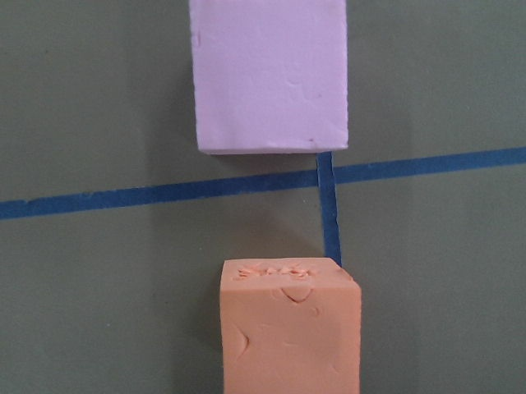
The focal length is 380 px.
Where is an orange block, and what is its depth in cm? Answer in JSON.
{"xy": [289, 329], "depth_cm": 15.9}
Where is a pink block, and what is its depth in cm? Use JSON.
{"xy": [266, 74], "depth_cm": 15.1}
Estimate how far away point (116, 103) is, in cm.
20.2
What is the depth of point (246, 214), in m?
0.214
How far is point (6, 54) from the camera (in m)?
0.195
